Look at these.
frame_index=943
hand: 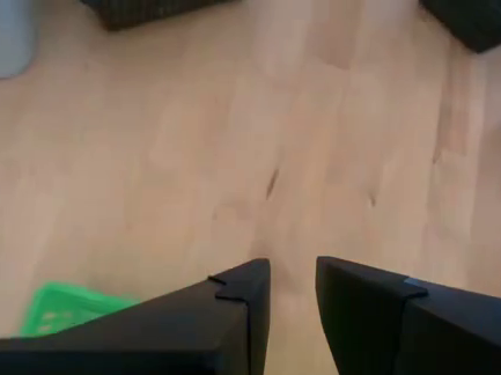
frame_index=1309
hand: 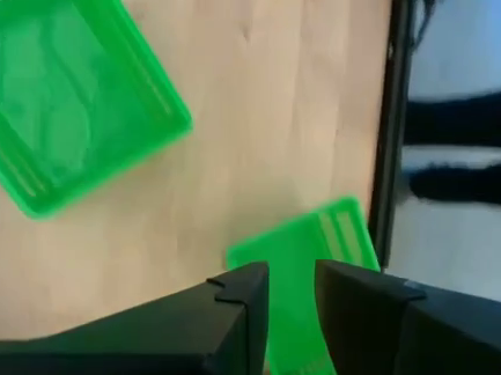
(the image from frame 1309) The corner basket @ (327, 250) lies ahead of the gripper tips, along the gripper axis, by 20.1 centimetres.
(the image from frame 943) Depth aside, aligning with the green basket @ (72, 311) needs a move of 12.2 centimetres left and 7.9 centimetres down.
